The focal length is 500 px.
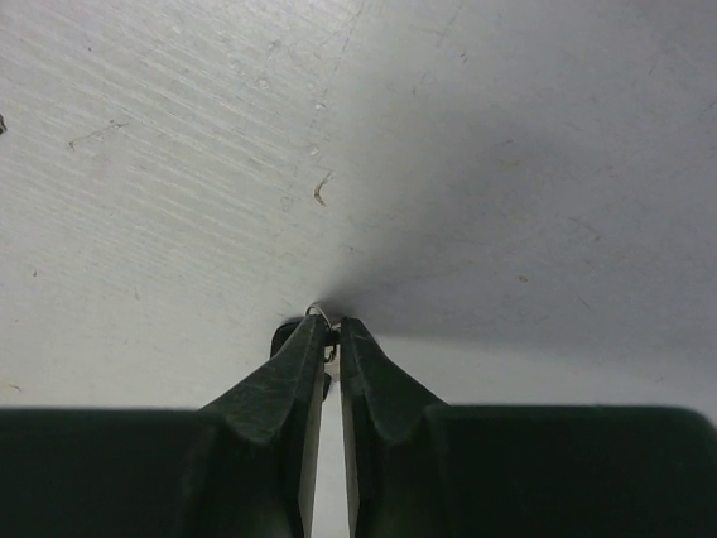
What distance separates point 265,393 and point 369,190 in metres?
0.054

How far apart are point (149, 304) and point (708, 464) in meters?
0.166

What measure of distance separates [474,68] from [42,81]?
97mm

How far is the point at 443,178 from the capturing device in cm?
10.9

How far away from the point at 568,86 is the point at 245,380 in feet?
0.260

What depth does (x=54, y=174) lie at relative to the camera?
5.19 inches

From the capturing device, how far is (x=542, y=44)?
8.6 centimetres

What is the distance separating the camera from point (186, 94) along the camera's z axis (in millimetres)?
106

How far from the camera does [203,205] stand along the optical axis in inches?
5.09

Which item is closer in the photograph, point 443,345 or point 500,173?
point 500,173

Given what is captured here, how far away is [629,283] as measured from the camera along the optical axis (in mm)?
120

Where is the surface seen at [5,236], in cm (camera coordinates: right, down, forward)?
(-11.5, -1.0, 15.7)

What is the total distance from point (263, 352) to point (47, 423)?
14.5cm

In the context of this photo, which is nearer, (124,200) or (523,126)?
(523,126)

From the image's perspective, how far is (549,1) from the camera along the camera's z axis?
0.081m

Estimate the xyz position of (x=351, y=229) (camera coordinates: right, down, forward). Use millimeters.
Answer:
(-2, -10, 125)

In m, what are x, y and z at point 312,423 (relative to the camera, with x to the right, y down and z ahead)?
(-0.010, 0.034, 0.110)

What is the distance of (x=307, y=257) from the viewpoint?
0.135m

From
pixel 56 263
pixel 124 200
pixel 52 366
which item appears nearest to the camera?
pixel 124 200

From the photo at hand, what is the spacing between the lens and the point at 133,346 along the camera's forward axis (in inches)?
7.53

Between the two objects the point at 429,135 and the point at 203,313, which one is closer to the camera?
the point at 429,135

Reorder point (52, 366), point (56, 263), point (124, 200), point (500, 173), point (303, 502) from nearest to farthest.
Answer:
point (303, 502)
point (500, 173)
point (124, 200)
point (56, 263)
point (52, 366)
